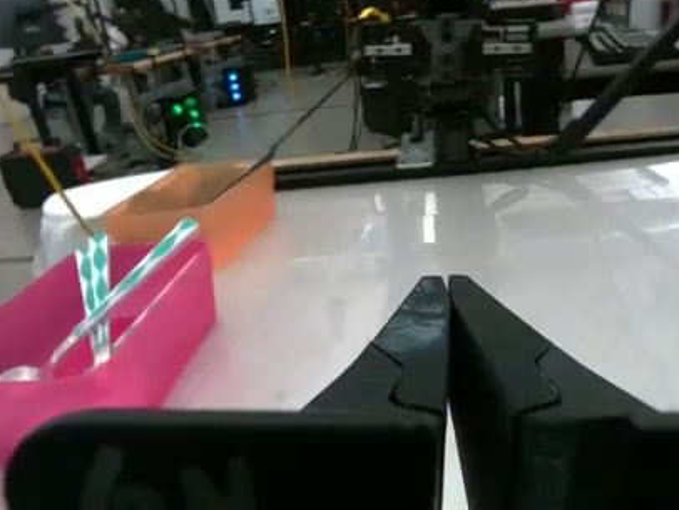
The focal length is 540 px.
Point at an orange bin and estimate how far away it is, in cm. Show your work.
Pixel: (233, 214)
Endpoints: (106, 215), (273, 215)
Span in the image = 273 − 106 = 167 px
Actual span ≈ 18.3 cm
Depth = focal length × actual span ÷ span in the image = 540 × 18.3 ÷ 167 = 59.2 cm
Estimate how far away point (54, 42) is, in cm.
333.4
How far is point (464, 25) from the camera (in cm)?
54.3
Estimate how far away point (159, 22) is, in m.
3.737
